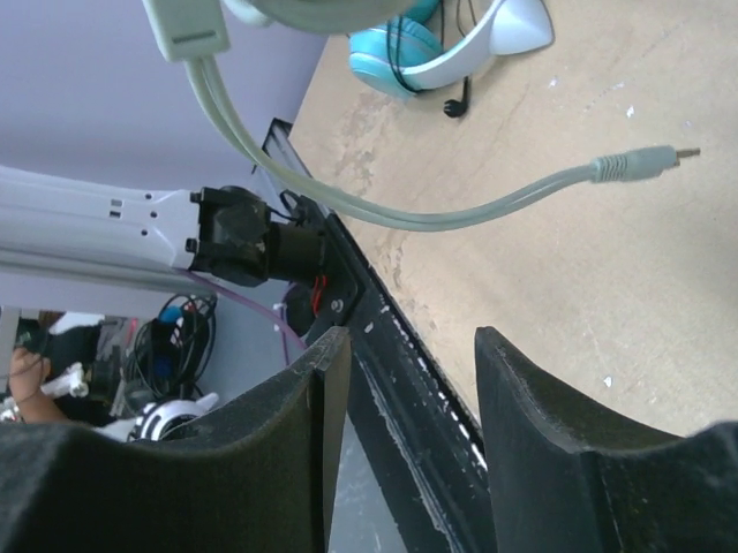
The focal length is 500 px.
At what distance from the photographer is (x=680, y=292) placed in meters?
0.254

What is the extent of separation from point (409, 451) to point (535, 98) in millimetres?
294

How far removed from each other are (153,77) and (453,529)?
0.650 meters

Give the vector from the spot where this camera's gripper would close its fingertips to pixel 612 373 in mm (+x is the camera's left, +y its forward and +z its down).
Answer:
(-130, 131, 40)

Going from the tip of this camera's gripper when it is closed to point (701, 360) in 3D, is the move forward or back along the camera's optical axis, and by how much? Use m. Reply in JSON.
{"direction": "forward", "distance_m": 0.091}

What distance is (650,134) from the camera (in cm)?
28.1

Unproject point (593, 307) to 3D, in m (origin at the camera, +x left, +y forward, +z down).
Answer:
(-0.139, 0.297, 0.019)

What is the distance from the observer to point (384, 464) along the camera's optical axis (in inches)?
17.01

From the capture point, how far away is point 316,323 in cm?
56.6

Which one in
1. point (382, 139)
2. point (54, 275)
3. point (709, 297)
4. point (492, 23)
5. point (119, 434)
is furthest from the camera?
point (119, 434)

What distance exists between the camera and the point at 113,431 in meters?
1.643

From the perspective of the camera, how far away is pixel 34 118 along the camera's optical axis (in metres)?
0.667

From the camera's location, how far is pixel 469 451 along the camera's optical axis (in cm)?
35.8

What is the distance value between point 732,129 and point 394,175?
0.995 feet

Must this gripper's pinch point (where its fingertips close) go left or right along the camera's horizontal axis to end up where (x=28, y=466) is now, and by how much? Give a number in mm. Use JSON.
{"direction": "left", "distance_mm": 35}

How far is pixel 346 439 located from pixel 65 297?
62.6 centimetres

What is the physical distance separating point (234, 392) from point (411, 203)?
1.429 feet

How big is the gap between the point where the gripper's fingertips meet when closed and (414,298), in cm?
29.7

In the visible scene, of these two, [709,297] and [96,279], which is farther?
[96,279]

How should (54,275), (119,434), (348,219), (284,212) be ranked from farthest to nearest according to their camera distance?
(119,434) → (54,275) → (284,212) → (348,219)

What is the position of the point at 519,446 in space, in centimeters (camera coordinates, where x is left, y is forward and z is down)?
(-2.5, 8.2, 2.9)

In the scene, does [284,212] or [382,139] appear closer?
[382,139]

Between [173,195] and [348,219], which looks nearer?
[173,195]

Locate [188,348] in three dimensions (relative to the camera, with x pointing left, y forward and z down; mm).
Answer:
(291, 842, 118)

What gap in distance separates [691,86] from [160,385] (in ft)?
2.715

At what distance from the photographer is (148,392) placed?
2.731 ft

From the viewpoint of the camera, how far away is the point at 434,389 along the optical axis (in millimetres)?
400
